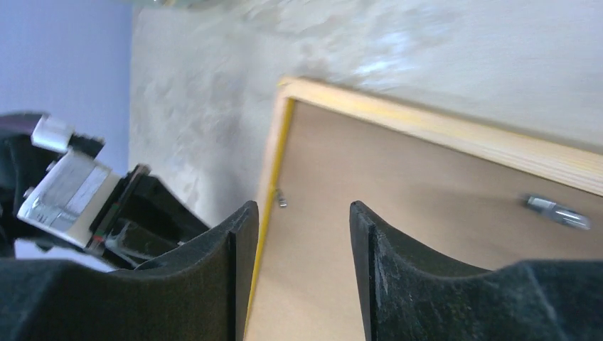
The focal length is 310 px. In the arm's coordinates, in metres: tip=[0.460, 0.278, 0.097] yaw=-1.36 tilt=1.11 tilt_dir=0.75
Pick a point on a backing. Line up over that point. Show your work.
Backing: pixel (427, 214)
Where the gripper would land: (387, 197)
Offset right in the image ≈ 0.026 m
Offset up in the image ≈ -0.009 m
Image right, in the arm's axes = (cos(yaw), sin(yaw)) = (cos(-1.36), sin(-1.36)) = (0.209, -0.978)
Image up, in the arm's axes = (-sin(yaw), cos(yaw)) = (0.978, 0.209)
Move = offset right · image right + offset up · image up = 0.026 · (0.209, -0.978) + (-0.009) · (0.978, 0.209) = (-0.003, -0.027) m
Target = tip + move = (0.460, 0.278) + (-0.003, -0.027) = (0.457, 0.251) m
Distance to move = √((-0.003)² + (-0.027)²) = 0.027 m
Lined up already (within 0.02 m)? 0.027 ≥ 0.02, so no
